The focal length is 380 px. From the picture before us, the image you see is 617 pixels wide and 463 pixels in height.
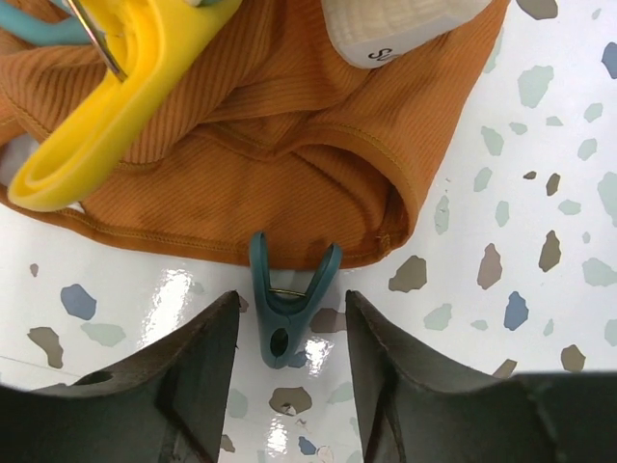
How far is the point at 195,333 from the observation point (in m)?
0.100

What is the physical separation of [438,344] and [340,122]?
0.114m

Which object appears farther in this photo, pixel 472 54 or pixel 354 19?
pixel 472 54

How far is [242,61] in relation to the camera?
10.0cm

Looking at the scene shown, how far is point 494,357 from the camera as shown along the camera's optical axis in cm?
18.0

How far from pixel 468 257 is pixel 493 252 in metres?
0.012

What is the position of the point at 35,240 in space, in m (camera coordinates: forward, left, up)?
(0.147, 0.110, -0.002)

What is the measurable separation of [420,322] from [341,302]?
39mm

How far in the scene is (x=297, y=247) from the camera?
158 mm

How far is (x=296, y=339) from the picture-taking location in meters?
0.157

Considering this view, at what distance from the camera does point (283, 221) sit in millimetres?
155

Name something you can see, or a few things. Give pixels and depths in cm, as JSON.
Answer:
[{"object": "teal clip", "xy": [282, 333], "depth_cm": 15.6}, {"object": "yellow clip", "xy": [106, 116], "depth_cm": 5.5}, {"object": "rust-brown underwear", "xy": [260, 145], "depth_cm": 14.5}]

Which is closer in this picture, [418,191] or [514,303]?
[418,191]

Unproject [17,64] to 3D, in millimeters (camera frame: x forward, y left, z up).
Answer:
(94, 75, 43)

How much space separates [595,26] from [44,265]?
0.254 m

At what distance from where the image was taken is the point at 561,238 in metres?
0.176

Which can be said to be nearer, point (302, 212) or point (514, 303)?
point (302, 212)

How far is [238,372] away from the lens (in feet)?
0.540
